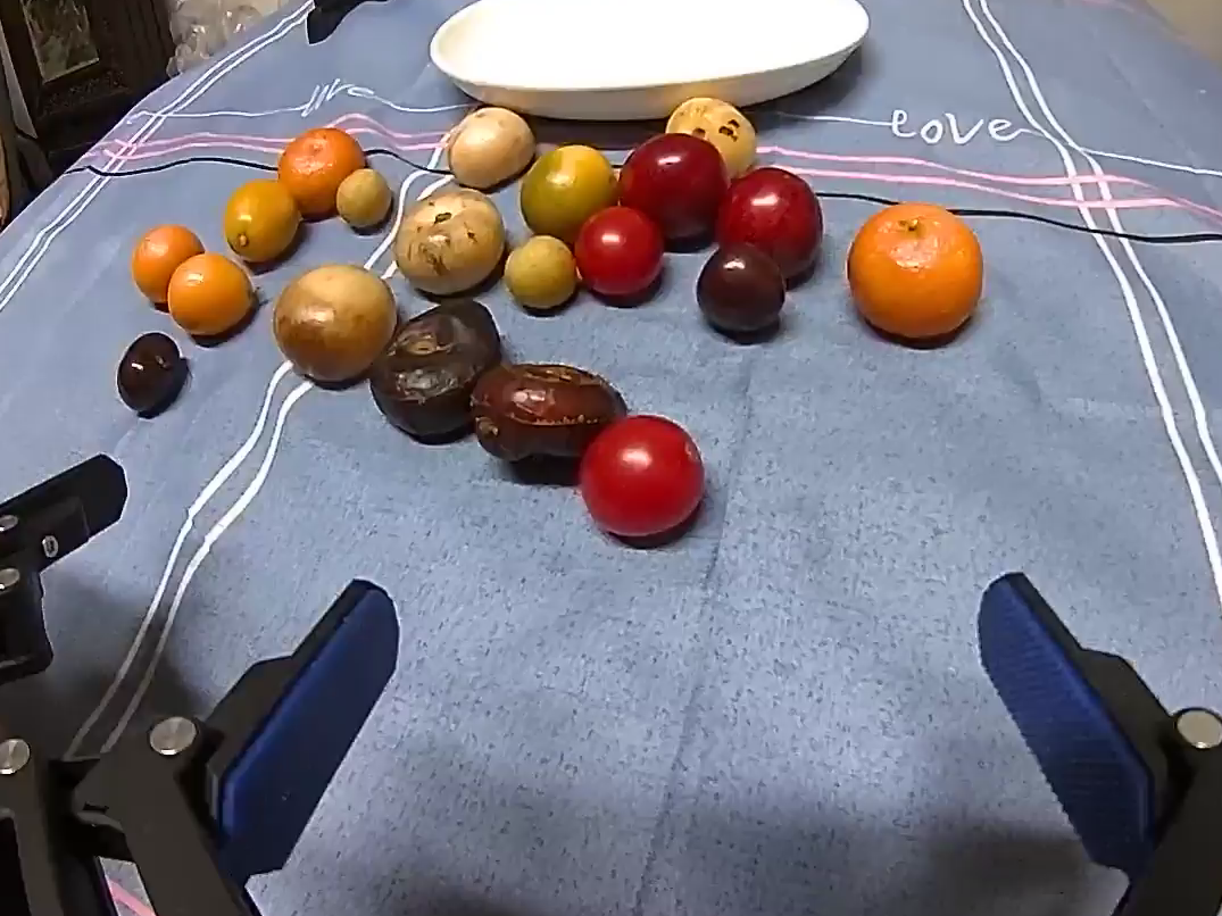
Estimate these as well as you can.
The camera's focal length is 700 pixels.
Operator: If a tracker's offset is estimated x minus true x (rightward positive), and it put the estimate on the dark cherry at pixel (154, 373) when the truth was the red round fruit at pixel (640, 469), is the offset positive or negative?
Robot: negative
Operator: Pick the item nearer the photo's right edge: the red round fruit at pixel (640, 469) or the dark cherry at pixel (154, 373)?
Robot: the red round fruit
